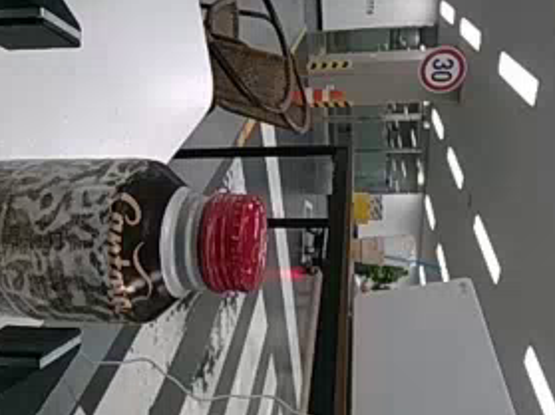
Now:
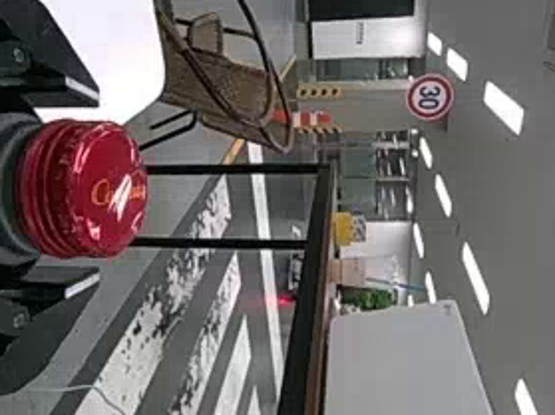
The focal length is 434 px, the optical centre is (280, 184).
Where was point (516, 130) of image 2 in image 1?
[530, 101]
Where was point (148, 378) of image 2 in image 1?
[174, 348]
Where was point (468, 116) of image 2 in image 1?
[482, 87]
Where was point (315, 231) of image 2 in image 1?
[336, 213]
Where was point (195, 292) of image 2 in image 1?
hidden
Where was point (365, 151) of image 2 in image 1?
[375, 124]
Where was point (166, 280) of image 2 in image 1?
hidden
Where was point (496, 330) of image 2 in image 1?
[507, 298]
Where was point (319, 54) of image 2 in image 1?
[328, 25]
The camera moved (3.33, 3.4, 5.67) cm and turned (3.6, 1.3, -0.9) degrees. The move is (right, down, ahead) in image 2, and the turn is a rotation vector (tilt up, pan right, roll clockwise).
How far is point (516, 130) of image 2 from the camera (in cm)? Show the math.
Same point in image 1: (530, 101)
Lens distortion: small
Without the rotation = (530, 101) rotated by (-3.6, -1.3, 0.9) degrees = (516, 134)
Shift in y = 134 - 130 = 4 px, too small to triangulate
Depth ~ 448.3 cm
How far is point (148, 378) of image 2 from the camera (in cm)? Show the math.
Same point in image 1: (174, 348)
Lens distortion: small
Without the rotation = (174, 348) rotated by (-3.6, -1.3, 0.9) degrees = (158, 379)
Shift in x = 158 - 148 = 10 px
Pixels from centre = 158 - 280 = -122 px
Depth = (focal length * move right - pixels from centre * move ahead) / shift = (434 * 3.33 - (-122) * 5.67) / 10 = (1445.22 - (-691.74)) / 10 = 2136.96 / 10 = 213.7 cm
